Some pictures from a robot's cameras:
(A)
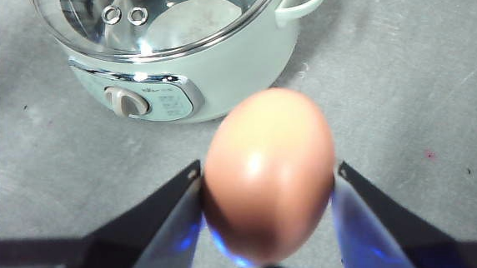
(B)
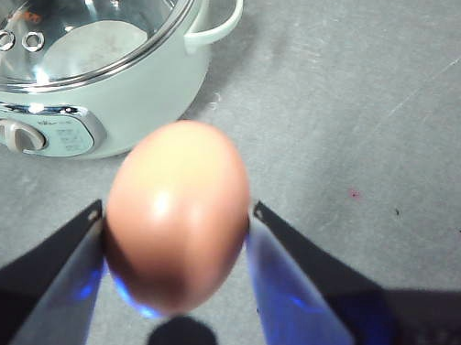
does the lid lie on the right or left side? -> left
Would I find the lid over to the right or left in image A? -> left
